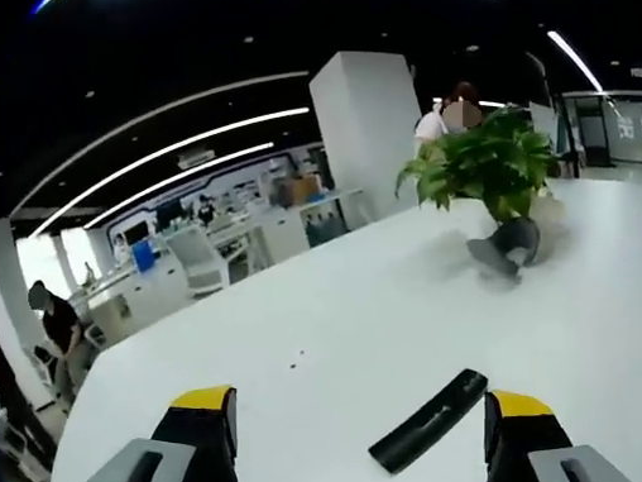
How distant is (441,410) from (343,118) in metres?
3.186

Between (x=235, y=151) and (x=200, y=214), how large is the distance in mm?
1229

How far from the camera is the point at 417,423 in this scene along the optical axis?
0.690 feet

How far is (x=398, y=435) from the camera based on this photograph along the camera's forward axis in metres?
0.204

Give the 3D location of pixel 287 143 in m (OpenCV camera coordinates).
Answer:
(-0.635, -1.725, 4.534)

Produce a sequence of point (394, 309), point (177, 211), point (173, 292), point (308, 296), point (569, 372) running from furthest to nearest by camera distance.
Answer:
point (177, 211) > point (173, 292) > point (308, 296) > point (394, 309) > point (569, 372)

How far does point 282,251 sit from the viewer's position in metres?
2.602

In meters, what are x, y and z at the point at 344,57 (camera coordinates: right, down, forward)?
(0.176, -2.099, 2.531)

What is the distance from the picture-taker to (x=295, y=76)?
313.4 cm

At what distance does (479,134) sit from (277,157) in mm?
4372

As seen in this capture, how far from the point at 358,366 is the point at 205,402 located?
0.981ft

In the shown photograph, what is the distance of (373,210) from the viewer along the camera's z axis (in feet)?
10.105

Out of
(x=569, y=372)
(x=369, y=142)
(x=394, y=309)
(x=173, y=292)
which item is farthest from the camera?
(x=369, y=142)

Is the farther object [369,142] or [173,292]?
[369,142]

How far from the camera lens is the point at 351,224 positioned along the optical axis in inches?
135.60

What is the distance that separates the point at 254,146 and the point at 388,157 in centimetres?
259.1

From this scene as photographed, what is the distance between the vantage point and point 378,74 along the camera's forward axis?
105.75 inches

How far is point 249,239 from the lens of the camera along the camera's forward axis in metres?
2.631

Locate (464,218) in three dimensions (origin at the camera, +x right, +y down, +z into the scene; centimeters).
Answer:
(47.1, -8.1, 79.4)

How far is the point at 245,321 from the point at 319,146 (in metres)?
4.450

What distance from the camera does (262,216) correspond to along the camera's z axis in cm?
282.8

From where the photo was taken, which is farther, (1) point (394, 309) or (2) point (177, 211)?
(2) point (177, 211)

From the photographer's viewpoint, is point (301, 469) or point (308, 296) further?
point (308, 296)
